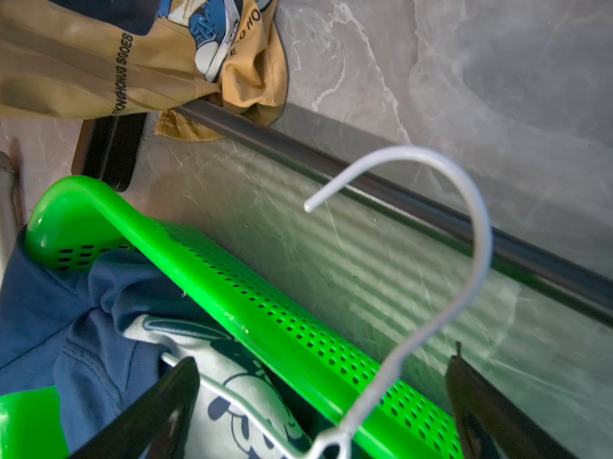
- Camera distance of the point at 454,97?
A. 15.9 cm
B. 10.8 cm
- A
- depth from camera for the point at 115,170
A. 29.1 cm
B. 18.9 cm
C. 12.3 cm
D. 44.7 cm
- A
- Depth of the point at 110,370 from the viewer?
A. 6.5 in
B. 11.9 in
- A
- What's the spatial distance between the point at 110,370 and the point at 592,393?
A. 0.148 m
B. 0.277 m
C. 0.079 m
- B
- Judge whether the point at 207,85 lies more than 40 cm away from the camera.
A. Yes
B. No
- B
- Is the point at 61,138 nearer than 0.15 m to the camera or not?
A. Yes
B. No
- B
